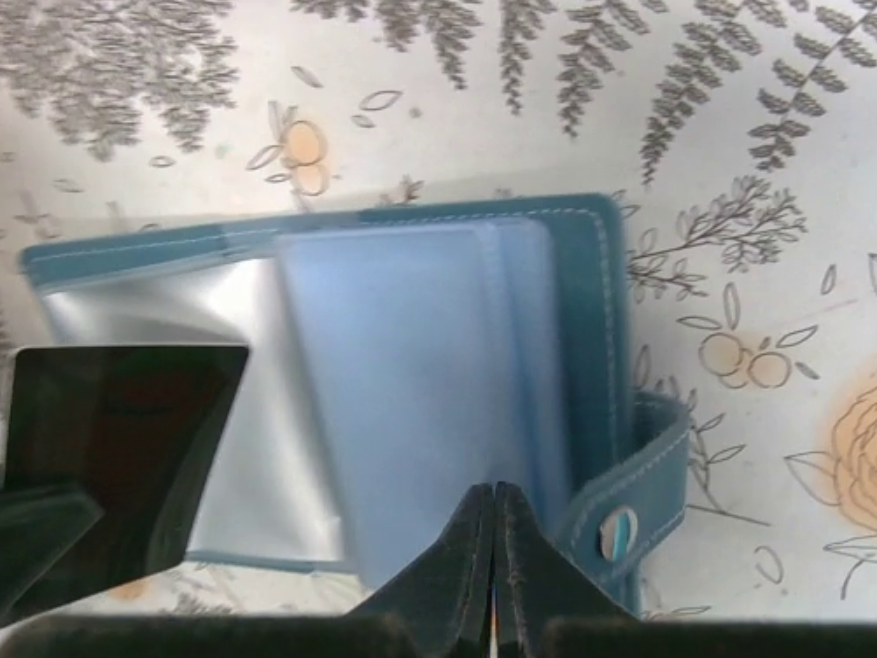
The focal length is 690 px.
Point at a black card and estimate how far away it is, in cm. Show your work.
Position in the image: (121, 422)
Opposite edges: (2, 483), (203, 483)
Span in the image = 203 − 2 = 201 px
True span ≈ 5.3 cm
Depth = focal length × true span / span in the image = 690 × 5.3 / 201 = 18.2 cm
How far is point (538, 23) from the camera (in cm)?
13.2
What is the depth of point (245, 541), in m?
0.212
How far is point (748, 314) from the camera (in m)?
0.143
